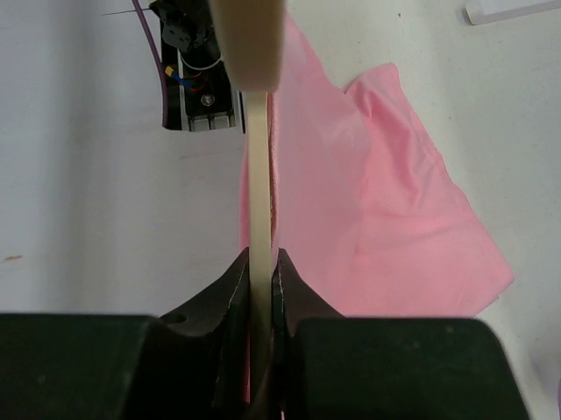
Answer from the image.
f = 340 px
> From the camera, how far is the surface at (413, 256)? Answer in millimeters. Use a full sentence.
The surface at (413, 256) lies at roughly 444 millimeters from the camera.
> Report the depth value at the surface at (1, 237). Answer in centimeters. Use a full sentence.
The range from the camera to the surface at (1, 237) is 48.9 centimeters.
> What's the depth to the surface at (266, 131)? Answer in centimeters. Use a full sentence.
Relative to the camera, the surface at (266, 131) sits at a depth of 11.5 centimeters.
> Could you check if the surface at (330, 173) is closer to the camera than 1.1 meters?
Yes
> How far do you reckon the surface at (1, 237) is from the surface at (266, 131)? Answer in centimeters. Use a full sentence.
The vector from the surface at (1, 237) to the surface at (266, 131) has a length of 55.0 centimeters.
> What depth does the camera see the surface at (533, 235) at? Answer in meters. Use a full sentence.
The camera is separated from the surface at (533, 235) by 0.442 meters.
